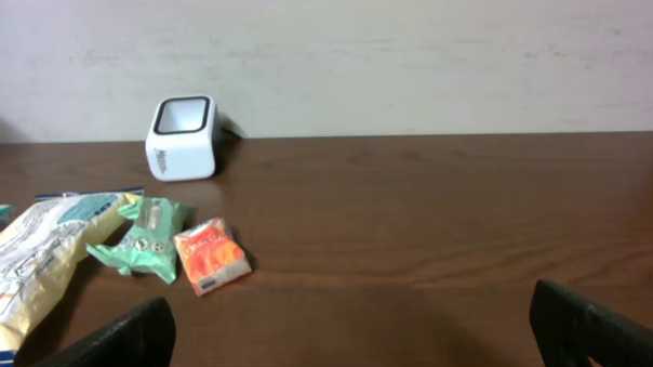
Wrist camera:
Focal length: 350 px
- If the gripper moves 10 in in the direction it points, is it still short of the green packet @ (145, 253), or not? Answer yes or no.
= No
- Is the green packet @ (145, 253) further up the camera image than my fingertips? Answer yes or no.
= Yes
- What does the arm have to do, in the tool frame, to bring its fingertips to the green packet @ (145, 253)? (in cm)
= 18.5 left; 11.5 down; 19.9 forward
